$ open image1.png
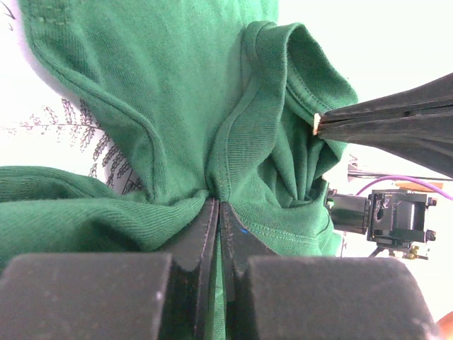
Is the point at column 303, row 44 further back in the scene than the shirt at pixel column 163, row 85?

Yes.

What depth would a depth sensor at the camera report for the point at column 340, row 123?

Around 136 mm.

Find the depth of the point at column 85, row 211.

I'd say 65 mm.

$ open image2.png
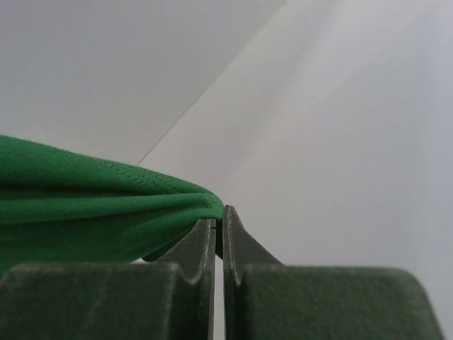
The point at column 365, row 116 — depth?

Approximately 342 mm.

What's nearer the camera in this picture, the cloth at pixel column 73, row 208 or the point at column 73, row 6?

It's the cloth at pixel column 73, row 208.

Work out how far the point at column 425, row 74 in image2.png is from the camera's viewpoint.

310 mm or so.

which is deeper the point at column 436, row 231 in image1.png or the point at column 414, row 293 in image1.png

Looks like the point at column 436, row 231 in image1.png.

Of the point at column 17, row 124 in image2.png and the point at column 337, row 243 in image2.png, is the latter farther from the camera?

No.

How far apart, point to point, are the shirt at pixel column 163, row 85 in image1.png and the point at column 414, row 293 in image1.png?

About 108 mm apart.

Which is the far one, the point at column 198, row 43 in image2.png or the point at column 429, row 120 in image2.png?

The point at column 198, row 43 in image2.png sits farther back.

